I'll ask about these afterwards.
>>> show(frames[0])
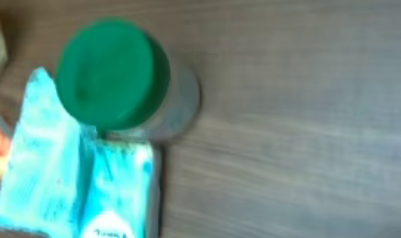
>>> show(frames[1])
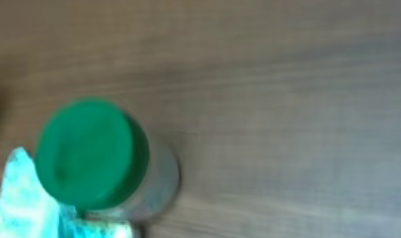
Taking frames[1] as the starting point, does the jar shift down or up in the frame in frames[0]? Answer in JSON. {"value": "up"}
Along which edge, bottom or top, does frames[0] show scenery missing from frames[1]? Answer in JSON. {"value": "bottom"}
